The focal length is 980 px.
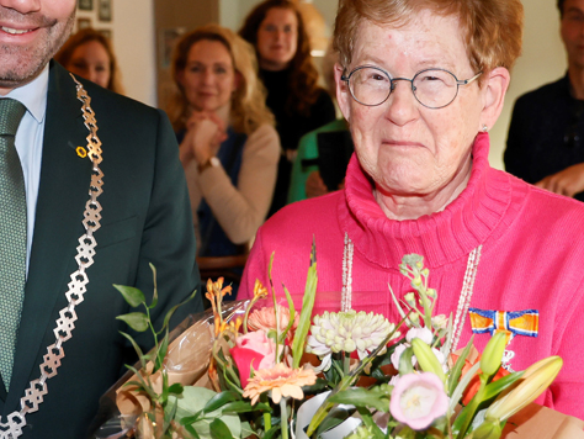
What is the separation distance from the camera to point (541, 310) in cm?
111

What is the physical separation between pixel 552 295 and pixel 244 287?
1.11 feet

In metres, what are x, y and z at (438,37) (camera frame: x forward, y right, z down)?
(1.12, 0.16, -0.21)

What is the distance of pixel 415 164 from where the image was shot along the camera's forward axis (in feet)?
3.71

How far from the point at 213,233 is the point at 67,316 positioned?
6.94 feet

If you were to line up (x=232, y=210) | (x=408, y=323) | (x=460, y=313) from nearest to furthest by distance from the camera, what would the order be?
1. (x=408, y=323)
2. (x=460, y=313)
3. (x=232, y=210)

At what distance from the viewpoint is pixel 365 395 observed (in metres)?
0.76

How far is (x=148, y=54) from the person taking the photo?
22.8 feet

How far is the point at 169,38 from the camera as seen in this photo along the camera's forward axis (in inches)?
263

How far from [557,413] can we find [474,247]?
14.6 inches

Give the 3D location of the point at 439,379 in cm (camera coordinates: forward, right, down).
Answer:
(72, 10, 11)

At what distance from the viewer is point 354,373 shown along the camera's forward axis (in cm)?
79

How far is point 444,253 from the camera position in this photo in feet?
3.82

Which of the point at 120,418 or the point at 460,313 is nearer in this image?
the point at 120,418

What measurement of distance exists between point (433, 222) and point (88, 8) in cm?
567

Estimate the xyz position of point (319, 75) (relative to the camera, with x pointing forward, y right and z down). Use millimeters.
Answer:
(4000, 110, -585)

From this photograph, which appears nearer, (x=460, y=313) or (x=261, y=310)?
(x=261, y=310)

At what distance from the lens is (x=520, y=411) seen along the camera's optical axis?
0.85 m

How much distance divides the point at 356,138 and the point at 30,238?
1.31 feet

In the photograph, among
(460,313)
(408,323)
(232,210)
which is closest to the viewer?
(408,323)

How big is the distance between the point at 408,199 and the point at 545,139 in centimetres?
184

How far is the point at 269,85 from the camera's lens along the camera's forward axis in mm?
3887
